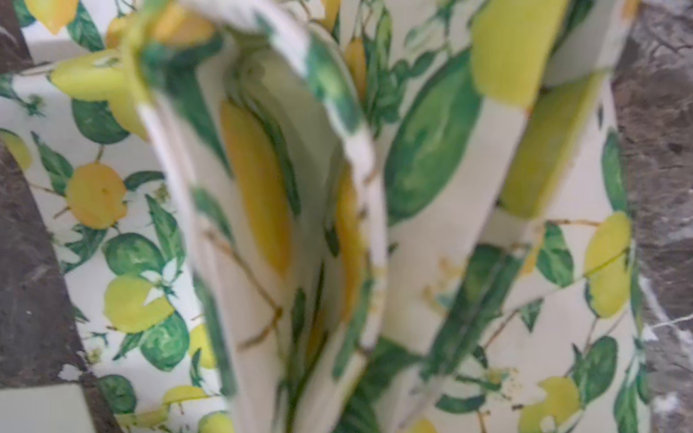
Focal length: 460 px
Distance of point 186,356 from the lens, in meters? I'd say 0.184 m.
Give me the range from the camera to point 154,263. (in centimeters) Close to 18.0 cm.
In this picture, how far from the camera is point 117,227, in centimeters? Estimated at 17.9 cm.
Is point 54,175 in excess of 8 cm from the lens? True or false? true
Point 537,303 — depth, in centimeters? Point 537,303 sits about 16.2 cm away.
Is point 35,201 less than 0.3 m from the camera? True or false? true
